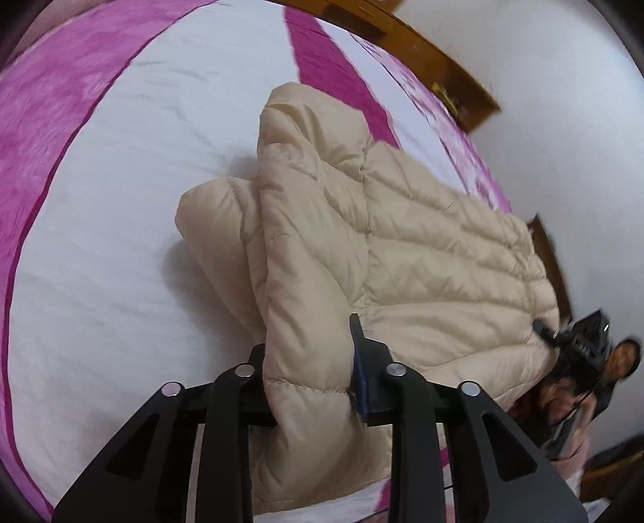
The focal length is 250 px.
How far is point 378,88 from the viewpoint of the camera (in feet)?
1.622

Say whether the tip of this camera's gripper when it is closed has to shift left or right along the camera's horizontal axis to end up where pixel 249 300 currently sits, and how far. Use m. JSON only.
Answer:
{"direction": "left", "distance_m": 0.035}

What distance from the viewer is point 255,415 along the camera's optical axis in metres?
0.064

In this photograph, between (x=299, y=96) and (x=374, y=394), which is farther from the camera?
(x=299, y=96)

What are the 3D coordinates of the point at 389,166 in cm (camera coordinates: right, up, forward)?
(5.9, 8.3, 19.6)

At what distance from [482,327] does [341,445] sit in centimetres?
17.6

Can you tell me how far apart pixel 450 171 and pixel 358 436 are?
53.2 cm

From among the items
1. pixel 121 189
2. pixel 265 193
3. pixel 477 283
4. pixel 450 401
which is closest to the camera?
pixel 450 401

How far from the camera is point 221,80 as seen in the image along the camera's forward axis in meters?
0.240

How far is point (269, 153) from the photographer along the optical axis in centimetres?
11.9

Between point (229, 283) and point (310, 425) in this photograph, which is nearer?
point (310, 425)

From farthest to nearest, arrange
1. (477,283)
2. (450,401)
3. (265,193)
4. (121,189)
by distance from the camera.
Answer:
(477,283)
(121,189)
(265,193)
(450,401)

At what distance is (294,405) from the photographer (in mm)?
66

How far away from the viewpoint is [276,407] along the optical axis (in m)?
0.064

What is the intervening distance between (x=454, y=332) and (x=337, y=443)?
0.138 m

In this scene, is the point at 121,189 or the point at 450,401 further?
the point at 121,189

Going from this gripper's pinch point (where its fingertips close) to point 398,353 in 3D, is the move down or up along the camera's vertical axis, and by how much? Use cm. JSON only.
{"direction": "down", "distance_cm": 2.0}

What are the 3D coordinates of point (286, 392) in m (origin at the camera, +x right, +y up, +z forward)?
(-0.010, -0.039, 0.067)

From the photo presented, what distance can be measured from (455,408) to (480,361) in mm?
142

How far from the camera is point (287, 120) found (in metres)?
0.129

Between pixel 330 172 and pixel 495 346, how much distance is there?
216 mm

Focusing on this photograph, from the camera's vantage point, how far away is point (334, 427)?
7.0 cm

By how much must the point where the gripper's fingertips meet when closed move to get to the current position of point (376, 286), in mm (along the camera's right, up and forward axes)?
(35, 20, 22)

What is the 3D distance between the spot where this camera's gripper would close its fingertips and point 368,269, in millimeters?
47

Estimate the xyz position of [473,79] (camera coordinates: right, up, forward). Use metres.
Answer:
(1.248, 1.495, 1.315)

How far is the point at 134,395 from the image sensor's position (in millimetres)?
84

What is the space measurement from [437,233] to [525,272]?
0.675ft
